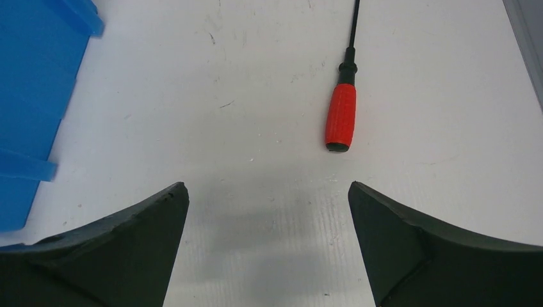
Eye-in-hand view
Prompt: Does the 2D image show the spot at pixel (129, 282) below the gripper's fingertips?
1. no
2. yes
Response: 2

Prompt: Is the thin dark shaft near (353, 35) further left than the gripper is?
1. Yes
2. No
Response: 2

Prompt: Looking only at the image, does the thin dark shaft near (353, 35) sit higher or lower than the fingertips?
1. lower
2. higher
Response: 2

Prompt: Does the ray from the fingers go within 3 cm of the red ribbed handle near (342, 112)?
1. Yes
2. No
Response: 2

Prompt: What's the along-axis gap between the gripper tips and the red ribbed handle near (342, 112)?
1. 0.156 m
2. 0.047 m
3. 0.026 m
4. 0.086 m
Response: 4

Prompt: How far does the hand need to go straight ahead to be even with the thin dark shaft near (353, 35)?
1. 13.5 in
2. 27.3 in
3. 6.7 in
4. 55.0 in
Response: 3

